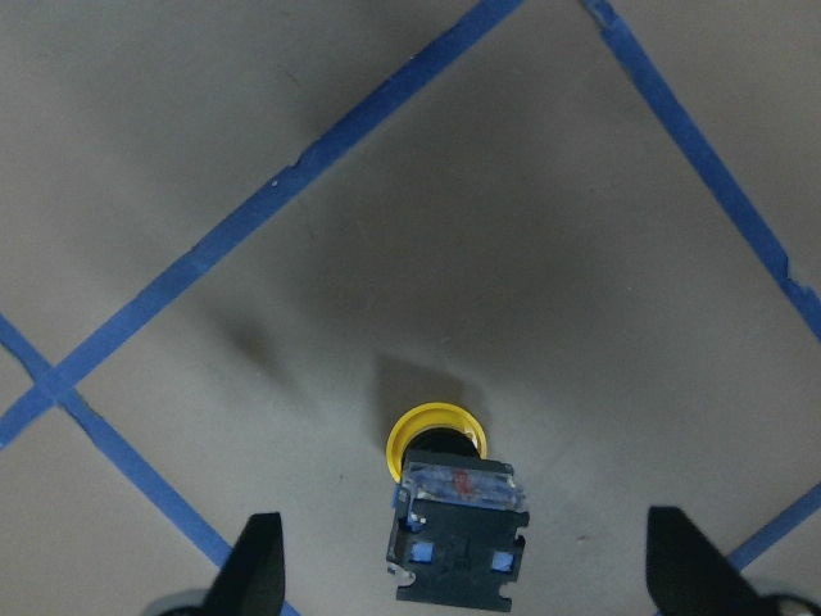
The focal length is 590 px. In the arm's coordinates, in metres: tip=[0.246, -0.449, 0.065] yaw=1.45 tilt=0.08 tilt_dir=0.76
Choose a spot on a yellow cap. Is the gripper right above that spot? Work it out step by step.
Yellow cap: at (429, 416)
Where the gripper would land: (460, 523)
Error right in the image: about -0.003 m
Error up in the image: about 0.008 m
Image right, in the arm's axes = (cos(yaw), sin(yaw)) = (cos(1.45), sin(1.45)) = (0.121, 0.993)
Image up, in the arm's axes = (-sin(yaw), cos(yaw)) = (-0.993, 0.121)
Move = error right * image right + error up * image up = -0.003 * (0.121, 0.993) + 0.008 * (-0.993, 0.121) = (-0.008, -0.002) m
Goal = tip + move = (0.246, -0.449) + (-0.008, -0.002) = (0.238, -0.451) m
Distance to move = sqrt((-0.008)^2 + (-0.002)^2) = 0.008 m
Lined up (within 0.02 m)? 0.008 < 0.02, so yes
